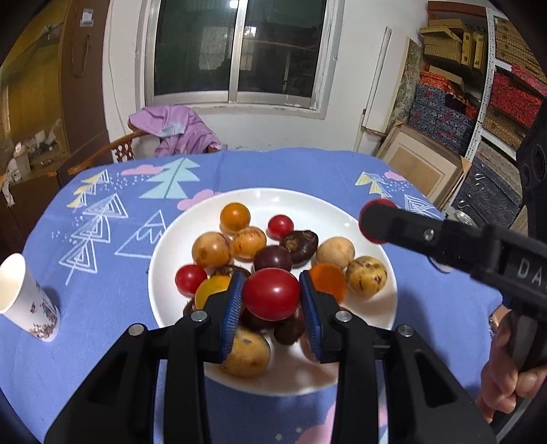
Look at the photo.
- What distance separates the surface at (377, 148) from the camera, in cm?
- ~137.8 cm
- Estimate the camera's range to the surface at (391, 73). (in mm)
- ~959 mm
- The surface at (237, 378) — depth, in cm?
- ~11.7 cm
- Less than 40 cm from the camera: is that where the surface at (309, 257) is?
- yes
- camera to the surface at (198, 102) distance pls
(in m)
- ~1.101 m
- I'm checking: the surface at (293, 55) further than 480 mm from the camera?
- yes
